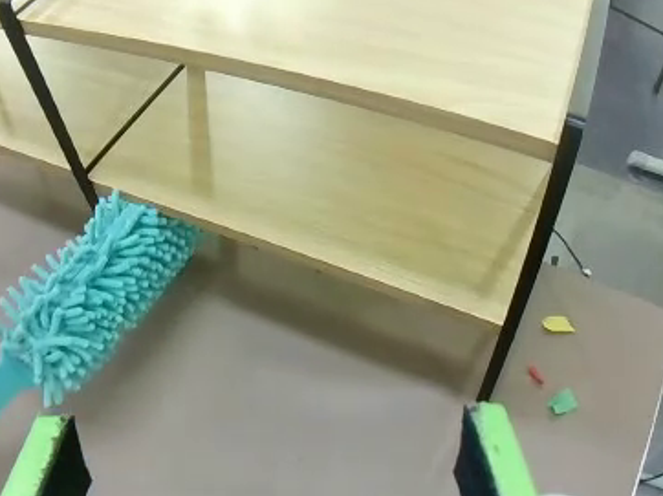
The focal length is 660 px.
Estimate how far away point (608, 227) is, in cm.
156.3
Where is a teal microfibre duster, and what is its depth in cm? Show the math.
Pixel: (70, 312)
Opposite edges: (7, 319), (77, 389)
Apparent size = √((77 − 7)² + (389 − 319)²) = 99 px
Physical size ≈ 8.4 cm
Distance = focal length × physical size / apparent size = 660 × 8.4 / 99 = 56.0 cm
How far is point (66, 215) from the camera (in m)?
0.807
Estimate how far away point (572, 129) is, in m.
0.303
